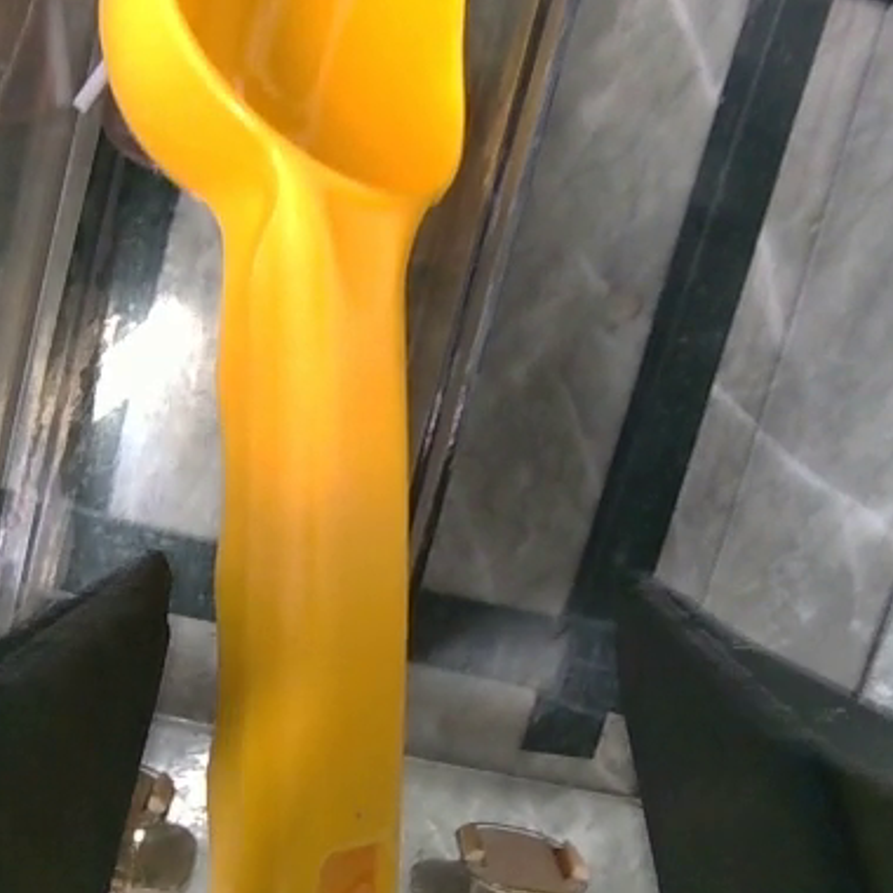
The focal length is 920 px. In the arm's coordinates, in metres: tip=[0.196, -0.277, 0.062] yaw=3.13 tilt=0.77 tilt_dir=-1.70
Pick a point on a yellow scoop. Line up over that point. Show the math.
Yellow scoop: pixel (283, 41)
Where the gripper would land: (392, 585)
Gap right in the image ≈ -0.018 m
Gap up in the image ≈ 0.090 m
Image right, in the arm's axes = (cos(yaw), sin(yaw)) = (cos(3.13), sin(3.13)) = (-1.000, 0.012)
Image up, in the arm's axes = (-sin(yaw), cos(yaw)) = (-0.012, -1.000)
Move = gap right · image right + gap up · image up = -0.018 · (-1.000, 0.012) + 0.090 · (-0.012, -1.000) = (0.017, -0.090) m
Goal = tip + move = (0.196, -0.277) + (0.017, -0.090) = (0.213, -0.367) m
Length of the move = √(0.017² + (-0.090)²) = 0.092 m
Lined up before the move (within 0.02 m)? 0.092 ≥ 0.02, so no
